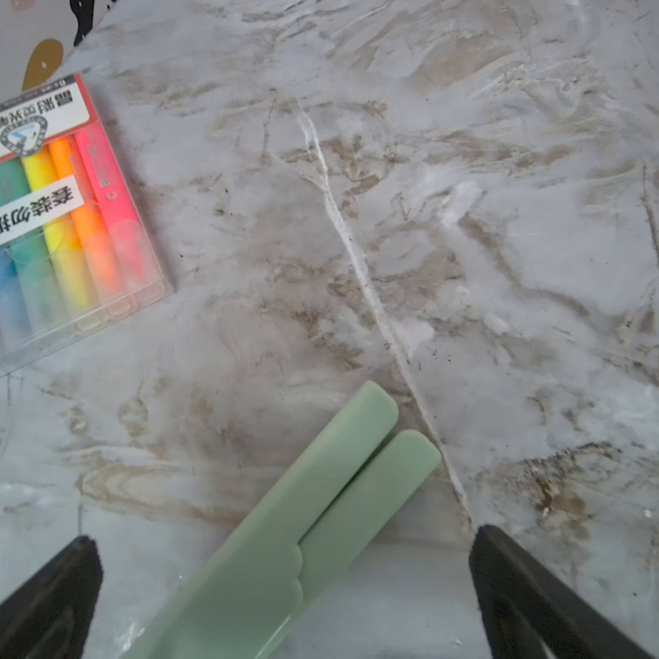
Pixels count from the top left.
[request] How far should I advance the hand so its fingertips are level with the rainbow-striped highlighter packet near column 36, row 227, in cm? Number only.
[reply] 12.1
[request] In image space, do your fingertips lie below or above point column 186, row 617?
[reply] above
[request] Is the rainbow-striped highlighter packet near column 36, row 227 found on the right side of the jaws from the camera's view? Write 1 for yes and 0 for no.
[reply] 0
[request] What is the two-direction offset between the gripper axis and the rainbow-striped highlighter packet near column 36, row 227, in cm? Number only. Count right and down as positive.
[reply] [-11.7, -5.4]
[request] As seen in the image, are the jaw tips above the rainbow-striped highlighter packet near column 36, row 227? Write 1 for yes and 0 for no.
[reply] 0
